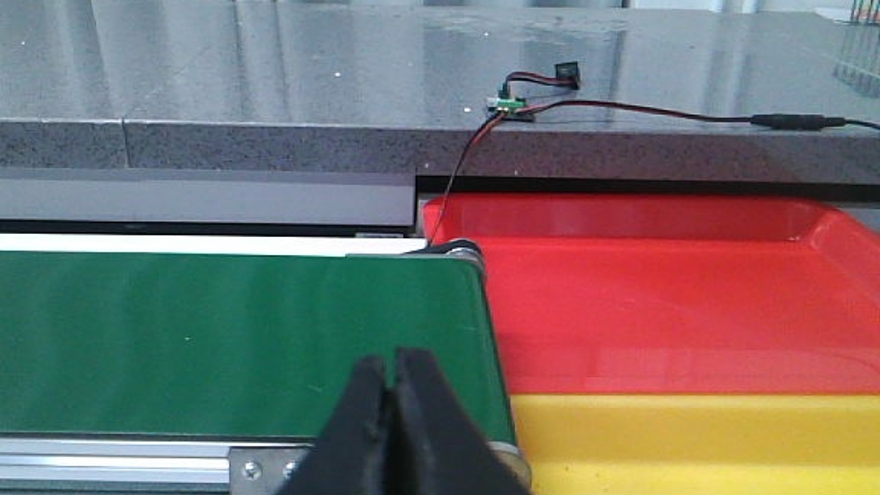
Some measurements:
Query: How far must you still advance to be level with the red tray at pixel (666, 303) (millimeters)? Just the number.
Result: 365
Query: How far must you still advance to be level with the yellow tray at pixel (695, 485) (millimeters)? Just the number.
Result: 192
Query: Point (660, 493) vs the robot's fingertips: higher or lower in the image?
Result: lower
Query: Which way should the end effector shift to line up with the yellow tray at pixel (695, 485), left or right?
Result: right
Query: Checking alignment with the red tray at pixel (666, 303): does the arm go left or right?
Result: right
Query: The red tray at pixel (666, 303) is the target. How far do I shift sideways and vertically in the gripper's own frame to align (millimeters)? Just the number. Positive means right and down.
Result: 186, 172
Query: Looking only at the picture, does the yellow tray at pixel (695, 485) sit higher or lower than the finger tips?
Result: lower
